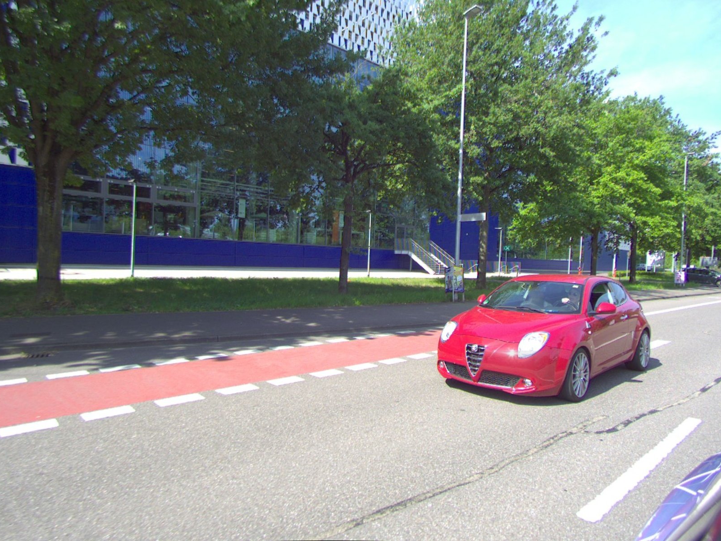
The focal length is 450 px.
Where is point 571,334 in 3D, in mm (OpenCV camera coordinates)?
(2389, 696, 5274)

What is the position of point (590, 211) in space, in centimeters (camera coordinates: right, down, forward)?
(1559, -387, 3156)

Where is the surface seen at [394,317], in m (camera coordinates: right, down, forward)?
(0.89, 1.21, 12.19)

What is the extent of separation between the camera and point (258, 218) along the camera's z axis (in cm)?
4386

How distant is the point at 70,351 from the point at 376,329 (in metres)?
6.35

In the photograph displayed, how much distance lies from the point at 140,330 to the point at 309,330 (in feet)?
11.4

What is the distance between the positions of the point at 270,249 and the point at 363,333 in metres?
22.5

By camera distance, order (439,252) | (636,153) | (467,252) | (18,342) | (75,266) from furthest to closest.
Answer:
(467,252), (439,252), (636,153), (75,266), (18,342)

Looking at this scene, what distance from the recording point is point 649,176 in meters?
35.3

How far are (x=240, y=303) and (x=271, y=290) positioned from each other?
163 inches

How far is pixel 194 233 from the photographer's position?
1086 inches

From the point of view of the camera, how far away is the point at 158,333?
852 cm

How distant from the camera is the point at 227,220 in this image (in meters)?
42.1

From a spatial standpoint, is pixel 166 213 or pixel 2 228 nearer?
pixel 2 228

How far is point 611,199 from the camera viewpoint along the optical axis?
3743 cm

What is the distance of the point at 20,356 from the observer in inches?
264

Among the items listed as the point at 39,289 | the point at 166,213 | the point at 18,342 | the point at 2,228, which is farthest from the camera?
the point at 166,213

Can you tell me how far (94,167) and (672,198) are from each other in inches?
1392

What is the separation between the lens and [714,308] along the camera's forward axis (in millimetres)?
18701

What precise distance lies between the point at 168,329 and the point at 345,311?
5.06 metres

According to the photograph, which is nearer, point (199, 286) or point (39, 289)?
point (39, 289)

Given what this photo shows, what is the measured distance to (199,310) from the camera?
1160 cm

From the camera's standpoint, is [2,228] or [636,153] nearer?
[2,228]
